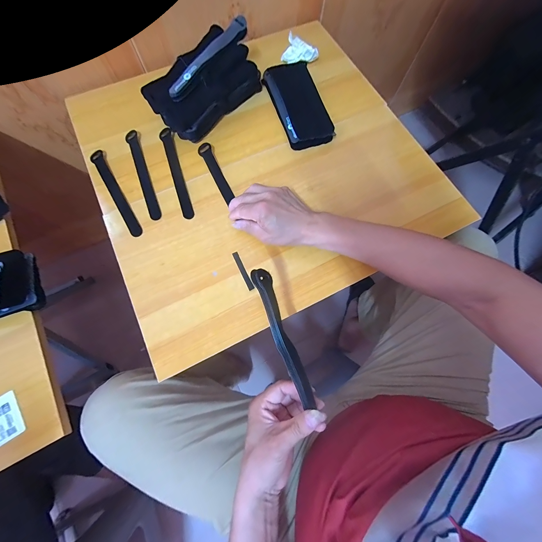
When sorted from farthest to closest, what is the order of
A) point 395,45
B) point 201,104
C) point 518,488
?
point 395,45 > point 201,104 > point 518,488

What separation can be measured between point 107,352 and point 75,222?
1.547 ft

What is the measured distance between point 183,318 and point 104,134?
0.40 metres

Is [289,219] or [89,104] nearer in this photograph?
[289,219]

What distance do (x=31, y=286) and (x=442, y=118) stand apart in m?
1.55

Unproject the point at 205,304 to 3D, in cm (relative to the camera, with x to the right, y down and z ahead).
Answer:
(-10.2, 5.3, 37.3)

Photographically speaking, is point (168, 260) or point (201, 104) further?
point (201, 104)

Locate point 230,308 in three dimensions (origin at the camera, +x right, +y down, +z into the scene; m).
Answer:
(-0.064, 0.058, 0.372)

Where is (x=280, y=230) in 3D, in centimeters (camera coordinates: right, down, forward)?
(1.4, -5.9, 34.4)

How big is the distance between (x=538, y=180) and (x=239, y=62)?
1258 mm

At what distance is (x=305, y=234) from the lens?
34.8cm

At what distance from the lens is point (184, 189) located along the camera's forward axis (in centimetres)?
43.0

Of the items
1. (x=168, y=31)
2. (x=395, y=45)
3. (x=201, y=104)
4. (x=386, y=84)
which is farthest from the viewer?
(x=386, y=84)

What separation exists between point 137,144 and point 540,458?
0.66 meters

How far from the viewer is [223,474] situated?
1.138ft

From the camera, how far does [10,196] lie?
0.66 m

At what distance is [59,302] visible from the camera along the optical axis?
2.461 ft

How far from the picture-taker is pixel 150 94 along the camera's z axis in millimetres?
431

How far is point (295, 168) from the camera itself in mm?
443

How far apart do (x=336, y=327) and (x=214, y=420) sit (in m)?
0.60

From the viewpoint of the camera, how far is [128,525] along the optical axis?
1.841 feet

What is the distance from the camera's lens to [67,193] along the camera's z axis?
784 millimetres

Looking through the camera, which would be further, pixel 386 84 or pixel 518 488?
pixel 386 84
